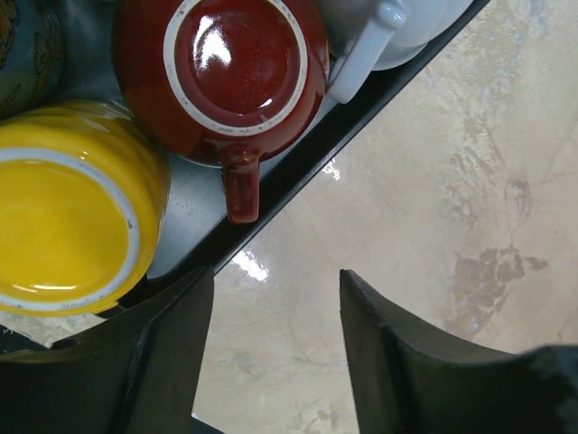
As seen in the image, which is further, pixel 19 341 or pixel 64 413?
pixel 19 341

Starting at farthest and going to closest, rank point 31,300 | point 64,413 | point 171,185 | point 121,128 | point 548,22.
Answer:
1. point 548,22
2. point 171,185
3. point 121,128
4. point 31,300
5. point 64,413

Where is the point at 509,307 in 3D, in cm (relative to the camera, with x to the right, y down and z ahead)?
(22.7, 9.3, 36.8)

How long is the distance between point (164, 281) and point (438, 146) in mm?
225

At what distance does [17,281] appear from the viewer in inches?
5.42

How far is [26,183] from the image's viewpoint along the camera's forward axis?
0.413ft

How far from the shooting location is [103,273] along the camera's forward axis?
0.478 ft

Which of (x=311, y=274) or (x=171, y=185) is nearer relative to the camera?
(x=171, y=185)

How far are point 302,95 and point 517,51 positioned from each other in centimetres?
20.6

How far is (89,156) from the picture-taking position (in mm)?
130

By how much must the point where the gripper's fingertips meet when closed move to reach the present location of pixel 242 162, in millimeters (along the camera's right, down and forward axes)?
(-15, -50, 8)

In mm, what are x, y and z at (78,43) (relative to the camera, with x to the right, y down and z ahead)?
(-114, -93, 183)

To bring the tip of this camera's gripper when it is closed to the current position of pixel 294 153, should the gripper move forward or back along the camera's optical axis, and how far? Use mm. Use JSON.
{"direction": "forward", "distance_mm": 85}

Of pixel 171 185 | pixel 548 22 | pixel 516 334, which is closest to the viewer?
pixel 171 185

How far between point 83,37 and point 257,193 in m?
0.123

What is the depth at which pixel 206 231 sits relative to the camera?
24.1 cm

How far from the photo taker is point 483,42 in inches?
9.73

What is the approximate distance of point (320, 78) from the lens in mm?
162

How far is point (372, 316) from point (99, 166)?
0.367 ft

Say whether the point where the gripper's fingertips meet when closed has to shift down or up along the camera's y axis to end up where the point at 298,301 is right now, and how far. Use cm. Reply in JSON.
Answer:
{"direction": "down", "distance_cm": 4.2}

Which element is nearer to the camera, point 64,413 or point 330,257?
point 64,413

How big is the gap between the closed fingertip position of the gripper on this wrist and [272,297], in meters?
0.137

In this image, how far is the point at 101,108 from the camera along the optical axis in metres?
0.177

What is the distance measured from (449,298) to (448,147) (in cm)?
14.9

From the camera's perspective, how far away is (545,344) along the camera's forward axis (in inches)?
16.13

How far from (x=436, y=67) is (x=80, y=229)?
23.9cm

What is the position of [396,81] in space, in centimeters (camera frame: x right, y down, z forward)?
(6.3, -8.5, 21.6)
